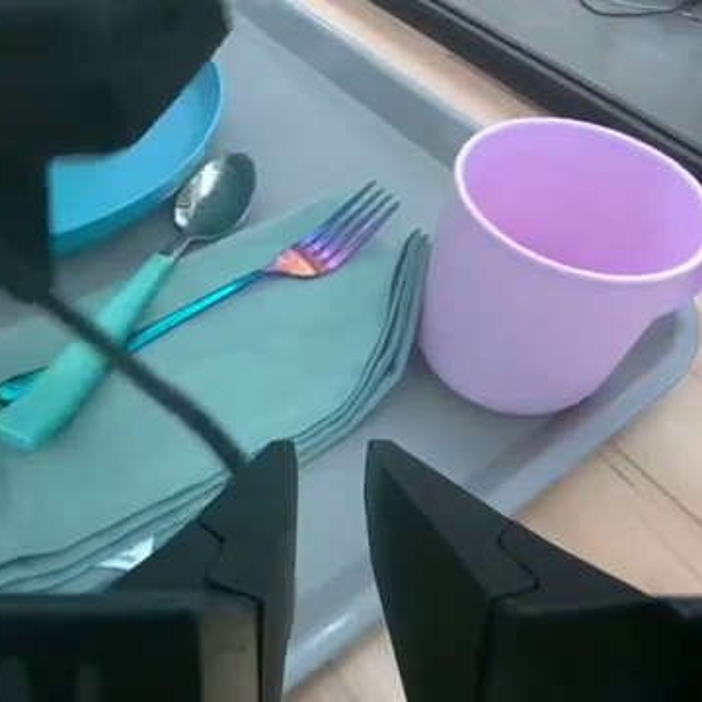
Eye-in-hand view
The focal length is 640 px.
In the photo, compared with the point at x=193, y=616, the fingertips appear higher.
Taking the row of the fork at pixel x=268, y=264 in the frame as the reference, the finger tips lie below it.
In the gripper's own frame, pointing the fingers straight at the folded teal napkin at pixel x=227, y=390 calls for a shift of 29 mm left and 53 mm down.
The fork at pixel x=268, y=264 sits 213 mm from the gripper's fingertips.
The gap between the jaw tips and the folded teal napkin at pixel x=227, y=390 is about 163 mm.
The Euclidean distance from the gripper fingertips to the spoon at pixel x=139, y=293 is 200 mm.
